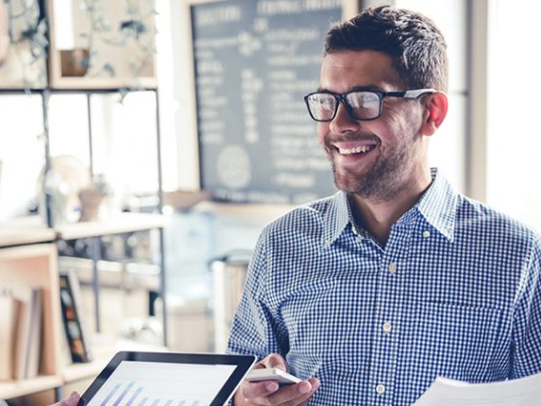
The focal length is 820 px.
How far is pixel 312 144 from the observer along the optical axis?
3.06 metres

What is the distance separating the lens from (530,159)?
263cm

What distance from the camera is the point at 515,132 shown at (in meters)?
2.64

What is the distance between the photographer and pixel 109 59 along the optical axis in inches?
101

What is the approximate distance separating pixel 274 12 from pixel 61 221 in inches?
48.0

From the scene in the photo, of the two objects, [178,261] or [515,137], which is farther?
[178,261]

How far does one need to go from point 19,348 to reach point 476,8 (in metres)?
1.76

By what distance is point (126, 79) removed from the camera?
2.56 metres

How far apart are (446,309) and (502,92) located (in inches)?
54.2

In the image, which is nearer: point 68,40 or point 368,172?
point 368,172

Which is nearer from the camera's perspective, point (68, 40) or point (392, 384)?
point (392, 384)

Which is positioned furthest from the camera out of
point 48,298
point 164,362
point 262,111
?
point 262,111

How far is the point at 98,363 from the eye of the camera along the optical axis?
2533 millimetres

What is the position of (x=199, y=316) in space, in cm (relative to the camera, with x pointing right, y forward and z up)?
(-29, 336, -47)

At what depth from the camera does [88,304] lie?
14.2ft

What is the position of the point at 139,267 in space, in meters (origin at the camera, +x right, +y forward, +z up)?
(-0.63, 3.93, -0.31)

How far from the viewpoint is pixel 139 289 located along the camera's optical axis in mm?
3905

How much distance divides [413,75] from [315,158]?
1.54 metres

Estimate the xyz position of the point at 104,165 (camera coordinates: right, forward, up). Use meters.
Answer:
(-0.85, 4.13, 0.19)

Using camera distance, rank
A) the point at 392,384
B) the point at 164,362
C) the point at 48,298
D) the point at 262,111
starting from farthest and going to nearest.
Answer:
the point at 262,111 > the point at 48,298 > the point at 392,384 > the point at 164,362

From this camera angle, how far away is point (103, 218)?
8.53ft

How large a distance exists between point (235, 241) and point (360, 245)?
6.58ft

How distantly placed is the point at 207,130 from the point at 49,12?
3.88 feet
